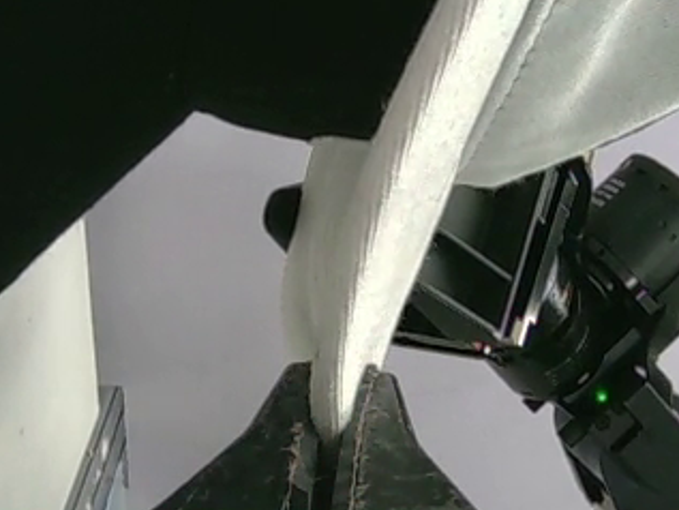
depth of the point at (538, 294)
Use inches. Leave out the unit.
12.7
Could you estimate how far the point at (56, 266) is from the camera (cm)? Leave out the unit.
48.2
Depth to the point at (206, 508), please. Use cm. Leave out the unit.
8.3
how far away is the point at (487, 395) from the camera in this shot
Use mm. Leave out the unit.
706
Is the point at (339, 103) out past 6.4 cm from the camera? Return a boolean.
true
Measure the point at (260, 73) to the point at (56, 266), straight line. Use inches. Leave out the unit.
15.6
